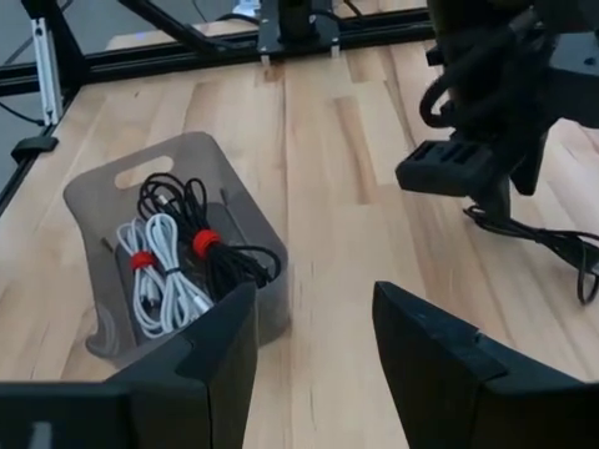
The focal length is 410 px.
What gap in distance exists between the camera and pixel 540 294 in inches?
12.58

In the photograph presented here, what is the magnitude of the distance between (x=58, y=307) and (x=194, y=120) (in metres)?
0.29

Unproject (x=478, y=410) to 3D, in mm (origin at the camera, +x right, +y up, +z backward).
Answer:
(27, -28, -62)

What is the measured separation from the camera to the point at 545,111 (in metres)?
0.26

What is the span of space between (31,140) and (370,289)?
495 millimetres

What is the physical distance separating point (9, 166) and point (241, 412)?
57.6 cm

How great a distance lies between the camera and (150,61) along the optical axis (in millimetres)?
632

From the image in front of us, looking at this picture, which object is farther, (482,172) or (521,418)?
(482,172)

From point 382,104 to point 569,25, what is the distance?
32.8 cm

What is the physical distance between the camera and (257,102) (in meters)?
0.55

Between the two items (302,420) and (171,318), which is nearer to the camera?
(302,420)

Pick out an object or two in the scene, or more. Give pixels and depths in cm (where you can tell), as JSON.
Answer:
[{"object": "grey tray", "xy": [99, 187], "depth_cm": 35.8}, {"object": "cable", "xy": [569, 248]}]

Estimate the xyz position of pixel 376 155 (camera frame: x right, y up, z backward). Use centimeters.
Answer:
(8.4, 7.6, -45.1)

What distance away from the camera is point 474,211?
368 mm

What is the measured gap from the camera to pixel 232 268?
0.29 meters

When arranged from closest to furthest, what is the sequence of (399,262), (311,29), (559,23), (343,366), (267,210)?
(559,23) < (343,366) < (399,262) < (267,210) < (311,29)

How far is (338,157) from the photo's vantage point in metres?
0.46

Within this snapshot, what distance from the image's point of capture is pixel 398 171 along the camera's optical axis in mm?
277
